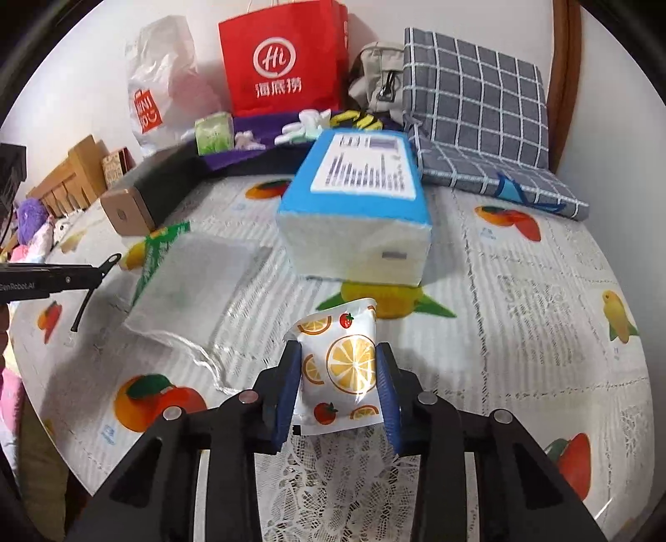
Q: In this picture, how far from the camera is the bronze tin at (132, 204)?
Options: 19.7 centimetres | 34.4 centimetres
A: 19.7 centimetres
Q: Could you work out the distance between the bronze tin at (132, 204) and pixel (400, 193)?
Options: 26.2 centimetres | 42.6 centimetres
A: 26.2 centimetres
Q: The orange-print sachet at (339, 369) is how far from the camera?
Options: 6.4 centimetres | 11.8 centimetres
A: 11.8 centimetres
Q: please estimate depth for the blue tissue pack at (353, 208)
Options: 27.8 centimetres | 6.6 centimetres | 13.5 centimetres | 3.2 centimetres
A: 13.5 centimetres
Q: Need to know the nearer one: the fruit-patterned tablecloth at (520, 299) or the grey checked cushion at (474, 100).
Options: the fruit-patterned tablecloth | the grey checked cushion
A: the fruit-patterned tablecloth
